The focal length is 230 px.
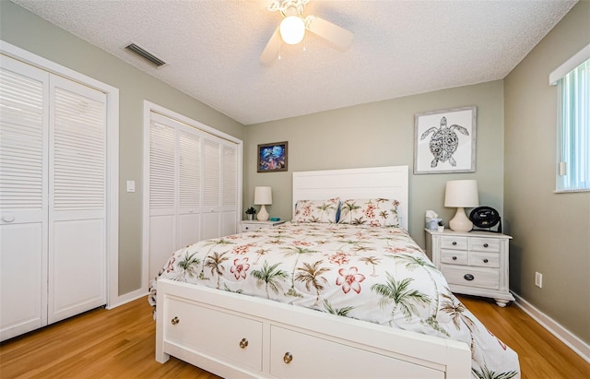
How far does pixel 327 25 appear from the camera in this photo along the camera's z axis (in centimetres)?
155

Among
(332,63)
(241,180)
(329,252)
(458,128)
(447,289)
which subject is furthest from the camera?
(241,180)

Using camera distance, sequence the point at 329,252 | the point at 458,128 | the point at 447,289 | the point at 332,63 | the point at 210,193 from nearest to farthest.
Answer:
1. the point at 447,289
2. the point at 329,252
3. the point at 332,63
4. the point at 458,128
5. the point at 210,193

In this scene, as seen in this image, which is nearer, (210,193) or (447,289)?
(447,289)

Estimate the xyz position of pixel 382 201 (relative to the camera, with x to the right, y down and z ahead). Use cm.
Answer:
(105, 14, 273)

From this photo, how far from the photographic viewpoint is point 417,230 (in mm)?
2879

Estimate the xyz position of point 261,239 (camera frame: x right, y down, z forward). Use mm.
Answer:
(-248, 367, 1674)

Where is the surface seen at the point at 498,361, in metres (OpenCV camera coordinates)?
(0.81, 0.68, 0.90)

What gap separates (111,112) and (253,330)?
90.5 inches

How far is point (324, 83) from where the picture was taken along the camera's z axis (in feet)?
8.69

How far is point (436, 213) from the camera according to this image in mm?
2766

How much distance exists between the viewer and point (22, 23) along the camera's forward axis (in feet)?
5.31

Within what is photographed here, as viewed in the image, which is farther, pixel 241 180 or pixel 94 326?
pixel 241 180

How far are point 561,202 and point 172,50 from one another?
11.2 ft

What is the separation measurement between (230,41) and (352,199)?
222 cm

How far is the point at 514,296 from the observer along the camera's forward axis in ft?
7.33

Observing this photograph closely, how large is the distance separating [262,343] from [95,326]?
1.55 m

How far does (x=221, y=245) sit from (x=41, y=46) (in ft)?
6.72

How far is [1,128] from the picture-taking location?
1.53 meters

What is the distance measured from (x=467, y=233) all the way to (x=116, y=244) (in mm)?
3435

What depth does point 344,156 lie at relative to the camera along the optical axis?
10.9 ft

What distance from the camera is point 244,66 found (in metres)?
2.33

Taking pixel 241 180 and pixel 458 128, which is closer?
pixel 458 128
